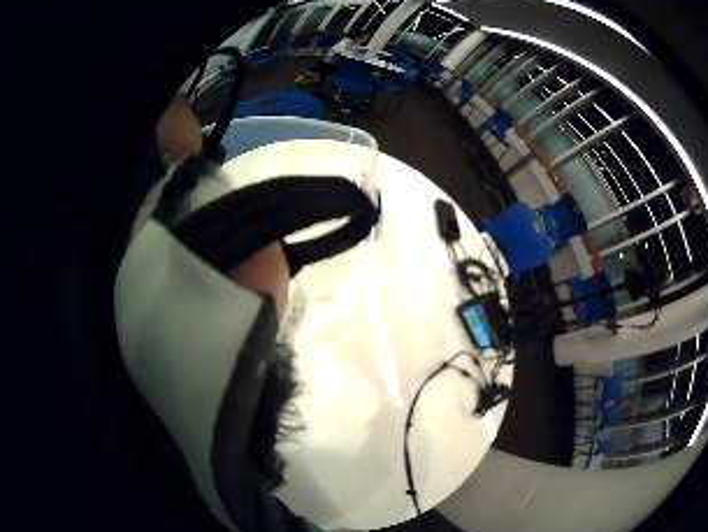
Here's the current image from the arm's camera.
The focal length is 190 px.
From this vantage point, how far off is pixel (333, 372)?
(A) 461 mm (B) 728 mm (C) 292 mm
C
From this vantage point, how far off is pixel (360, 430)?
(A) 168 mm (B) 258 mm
B
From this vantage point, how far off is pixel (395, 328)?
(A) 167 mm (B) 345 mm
B
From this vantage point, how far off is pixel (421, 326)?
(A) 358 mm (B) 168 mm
A
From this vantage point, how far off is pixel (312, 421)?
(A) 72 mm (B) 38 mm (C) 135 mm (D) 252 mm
D
